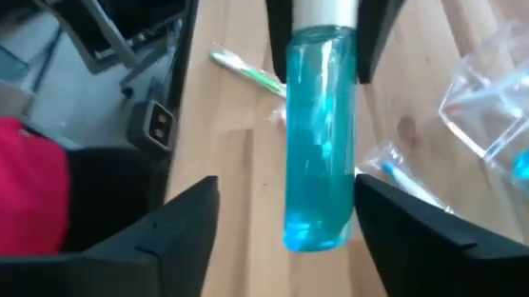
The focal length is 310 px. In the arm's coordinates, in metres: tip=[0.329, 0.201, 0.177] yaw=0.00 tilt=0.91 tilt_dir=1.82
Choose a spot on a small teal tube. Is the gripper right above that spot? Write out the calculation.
Small teal tube: pixel (318, 152)
Going straight down, the gripper lands at: (291, 185)
Offset right in the image ≈ 0.012 m
Offset up in the image ≈ 0.004 m
Image right, in the arm's axes = (cos(yaw), sin(yaw)) = (cos(0.00), sin(0.00)) = (1.000, 0.000)
Image up, in the arm's axes = (-sin(yaw), cos(yaw)) = (0.000, 1.000)
Move = offset right × image right + offset up × image up = 0.012 × (1.000, 0.000) + 0.004 × (0.000, 1.000) = (0.012, 0.004) m
Goal = tip + move = (0.329, 0.201) + (0.012, 0.004) = (0.341, 0.205) m
Distance to move = √(0.012² + 0.004²) = 0.013 m
Lined up (within 0.02 m)? 0.013 < 0.02, so yes
